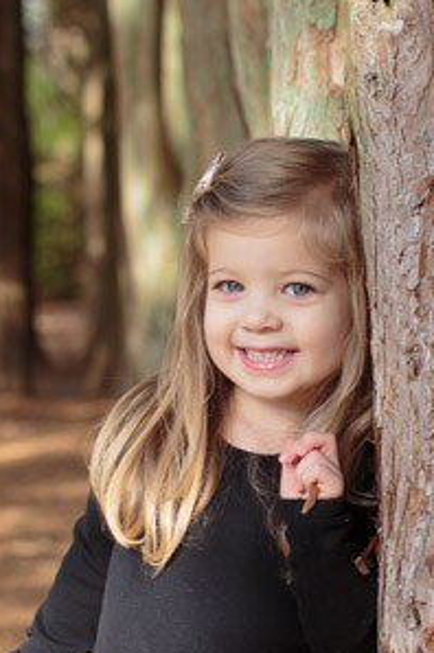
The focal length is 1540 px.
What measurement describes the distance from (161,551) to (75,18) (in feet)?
42.4

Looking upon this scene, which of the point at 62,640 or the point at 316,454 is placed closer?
the point at 316,454

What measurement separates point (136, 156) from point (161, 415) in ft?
15.4

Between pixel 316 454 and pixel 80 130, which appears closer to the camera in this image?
pixel 316 454

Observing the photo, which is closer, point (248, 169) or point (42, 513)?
point (248, 169)

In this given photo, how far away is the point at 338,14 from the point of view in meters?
2.73

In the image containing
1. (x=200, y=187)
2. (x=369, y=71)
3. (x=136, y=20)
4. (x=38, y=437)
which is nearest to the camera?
(x=369, y=71)

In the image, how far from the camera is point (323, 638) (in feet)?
7.36

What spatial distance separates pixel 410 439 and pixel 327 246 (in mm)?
399

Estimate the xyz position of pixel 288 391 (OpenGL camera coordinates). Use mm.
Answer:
(108, -98, -2330)

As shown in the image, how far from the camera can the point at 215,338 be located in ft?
7.69

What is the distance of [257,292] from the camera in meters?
2.31

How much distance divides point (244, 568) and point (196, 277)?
1.56 ft

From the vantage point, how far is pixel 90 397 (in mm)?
11839

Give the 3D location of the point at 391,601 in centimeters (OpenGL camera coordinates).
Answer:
(23, -37, -204)

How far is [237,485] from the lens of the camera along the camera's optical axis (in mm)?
2390

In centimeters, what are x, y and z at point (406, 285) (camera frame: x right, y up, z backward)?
(25, 5, -199)

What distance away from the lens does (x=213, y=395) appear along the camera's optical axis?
2.47 m

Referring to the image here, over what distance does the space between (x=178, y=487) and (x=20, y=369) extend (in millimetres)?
9559

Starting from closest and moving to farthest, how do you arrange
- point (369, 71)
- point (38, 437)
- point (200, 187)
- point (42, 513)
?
point (369, 71), point (200, 187), point (42, 513), point (38, 437)

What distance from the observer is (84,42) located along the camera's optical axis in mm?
15932

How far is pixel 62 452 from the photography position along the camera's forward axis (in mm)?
9721

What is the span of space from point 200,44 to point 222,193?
2.10 m
